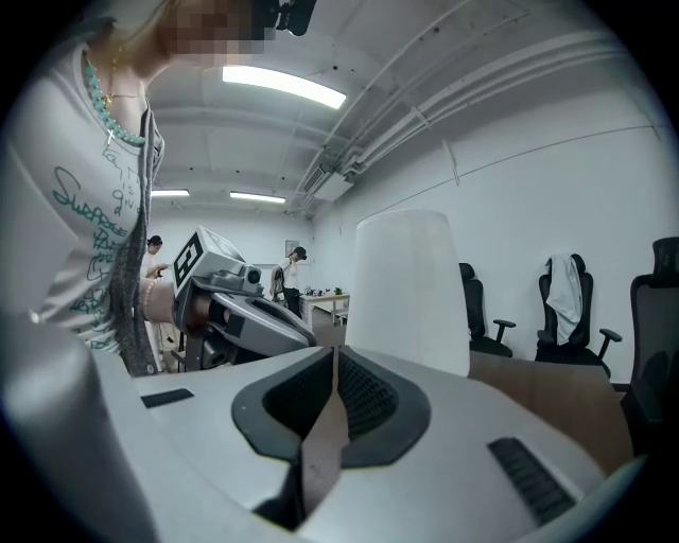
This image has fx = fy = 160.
depth of pixel x=267, y=244: 15.0 ft
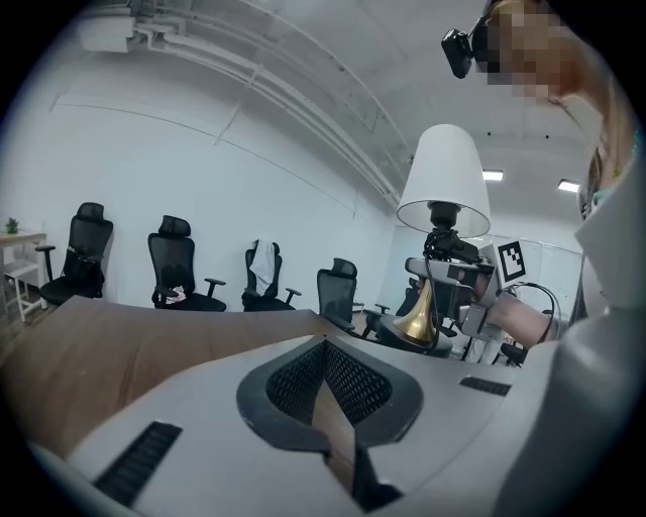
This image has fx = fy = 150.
depth of pixel x=209, y=232: 4.6 ft
